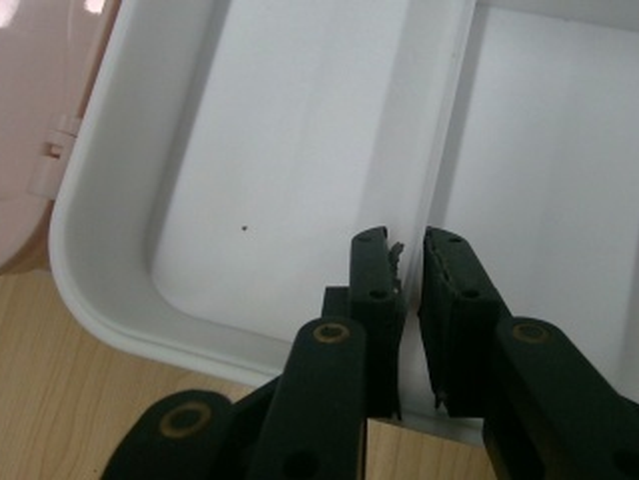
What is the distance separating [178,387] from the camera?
221 millimetres

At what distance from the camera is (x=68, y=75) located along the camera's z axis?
14.2 centimetres

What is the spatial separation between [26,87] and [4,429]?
0.590 ft

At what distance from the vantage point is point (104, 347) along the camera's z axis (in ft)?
0.76

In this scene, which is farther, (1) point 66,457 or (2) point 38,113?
(1) point 66,457

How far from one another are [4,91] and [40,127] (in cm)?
2.1

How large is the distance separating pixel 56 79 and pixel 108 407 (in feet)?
0.52

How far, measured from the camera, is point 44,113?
0.474 ft

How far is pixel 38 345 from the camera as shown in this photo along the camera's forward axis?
0.776ft

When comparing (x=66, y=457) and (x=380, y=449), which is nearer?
(x=380, y=449)

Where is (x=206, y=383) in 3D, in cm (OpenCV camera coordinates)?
(-5.5, 7.0, 21.7)

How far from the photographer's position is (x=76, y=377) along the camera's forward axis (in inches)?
9.08

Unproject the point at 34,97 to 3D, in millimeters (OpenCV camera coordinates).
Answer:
(-91, -46, 147)

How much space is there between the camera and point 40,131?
5.64 inches

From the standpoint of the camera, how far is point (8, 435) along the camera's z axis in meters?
0.23

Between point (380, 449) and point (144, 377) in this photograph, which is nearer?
point (380, 449)

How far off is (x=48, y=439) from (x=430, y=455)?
0.621ft

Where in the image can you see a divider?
[438, 151]
